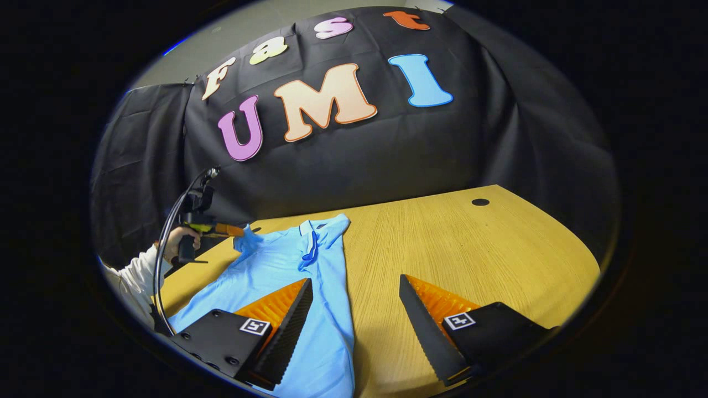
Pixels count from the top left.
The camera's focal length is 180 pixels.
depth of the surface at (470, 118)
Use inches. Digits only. 17.9
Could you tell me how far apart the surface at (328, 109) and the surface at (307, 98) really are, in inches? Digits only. 4.3
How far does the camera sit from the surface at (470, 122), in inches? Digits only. 18.1
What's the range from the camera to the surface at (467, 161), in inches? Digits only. 20.5
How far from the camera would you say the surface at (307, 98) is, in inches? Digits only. 21.1
